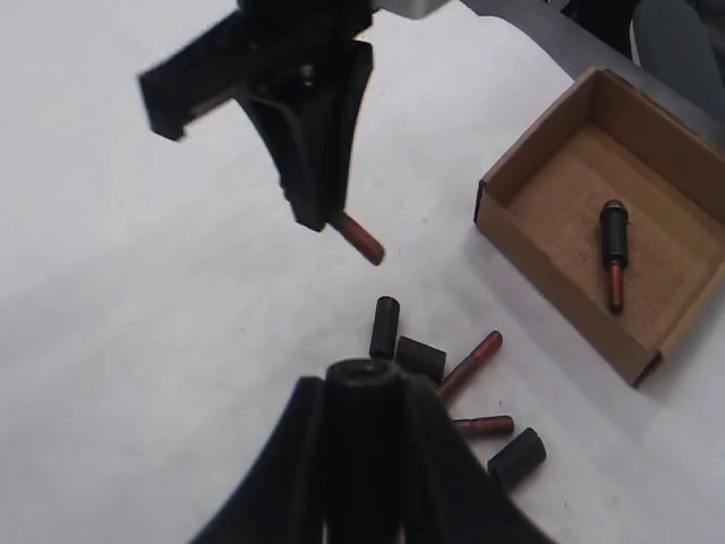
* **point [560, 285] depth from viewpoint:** 0.327 metres
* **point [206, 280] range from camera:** 0.366 metres
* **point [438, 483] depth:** 0.084 metres
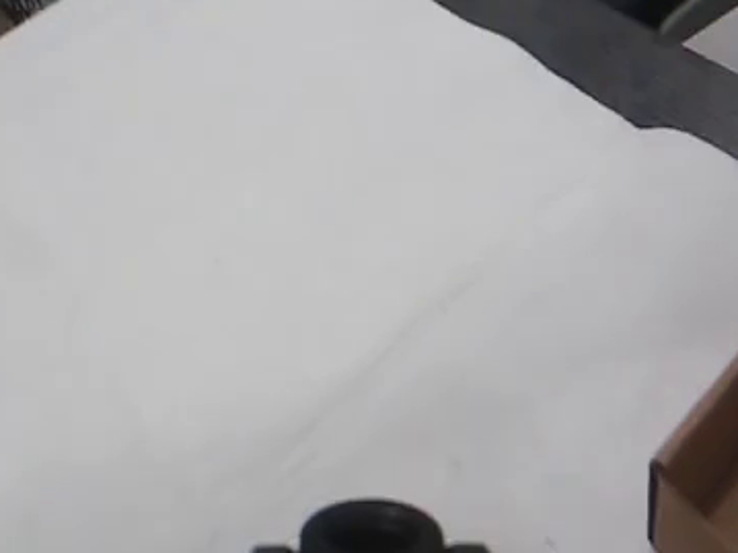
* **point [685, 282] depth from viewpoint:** 0.428 metres
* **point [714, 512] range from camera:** 0.341 metres
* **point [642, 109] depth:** 0.511 metres
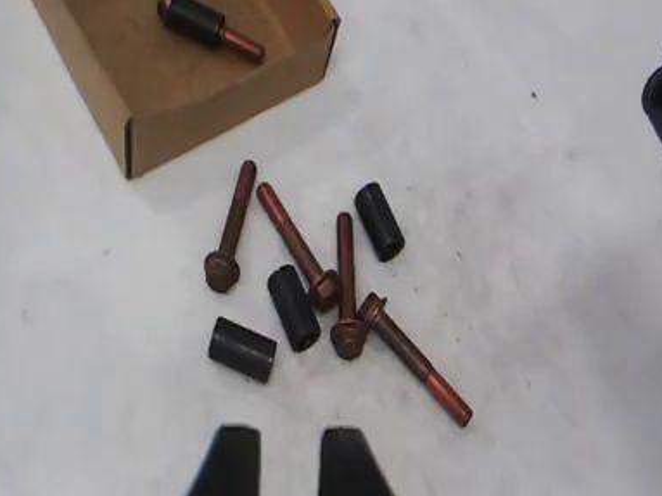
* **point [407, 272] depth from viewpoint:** 0.416 metres
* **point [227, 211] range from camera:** 0.409 metres
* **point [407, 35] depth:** 0.496 metres
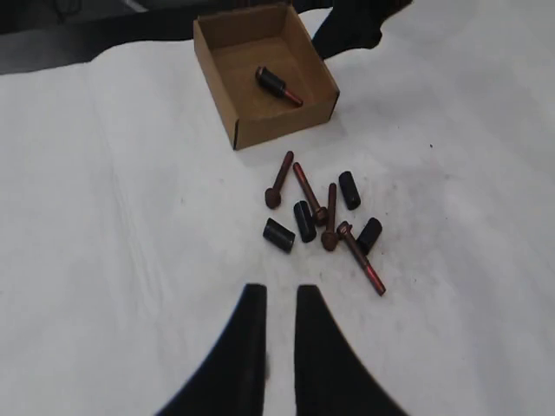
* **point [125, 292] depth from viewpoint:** 0.354 metres
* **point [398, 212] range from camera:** 0.449 metres
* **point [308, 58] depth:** 0.508 metres
